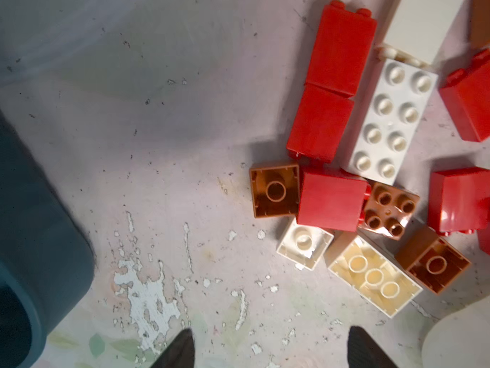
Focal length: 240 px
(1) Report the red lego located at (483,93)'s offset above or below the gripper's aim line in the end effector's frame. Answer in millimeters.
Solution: Up 74 mm.
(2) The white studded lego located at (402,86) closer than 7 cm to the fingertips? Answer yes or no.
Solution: no
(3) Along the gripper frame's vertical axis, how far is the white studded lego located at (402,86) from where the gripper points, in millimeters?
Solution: Up 77 mm.
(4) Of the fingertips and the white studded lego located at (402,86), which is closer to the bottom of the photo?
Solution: The fingertips.
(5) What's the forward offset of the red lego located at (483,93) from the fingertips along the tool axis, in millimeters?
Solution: About 91 mm.
